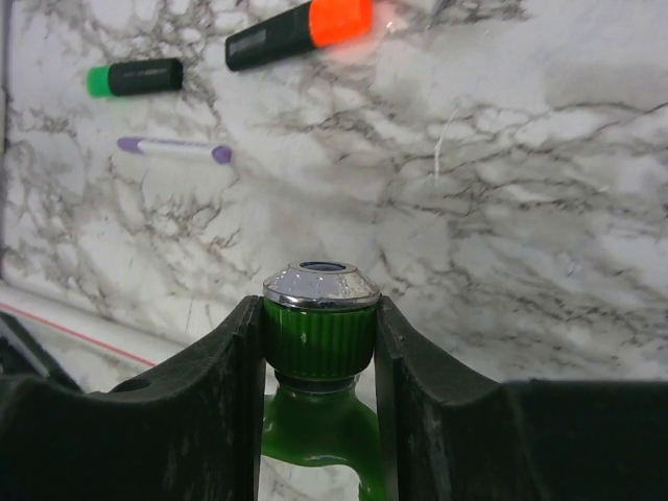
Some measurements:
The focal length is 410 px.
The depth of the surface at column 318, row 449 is 13.0 centimetres.
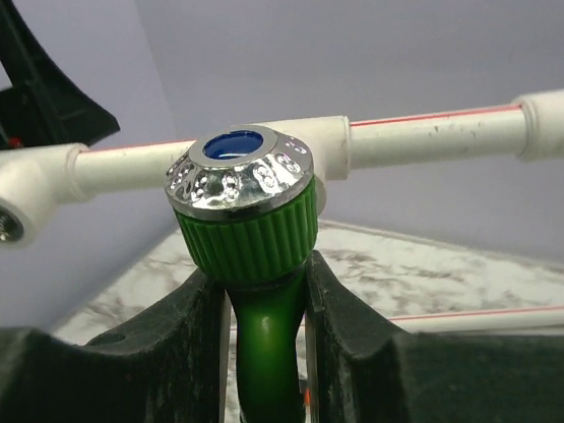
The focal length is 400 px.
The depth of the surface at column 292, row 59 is 67.8 centimetres.
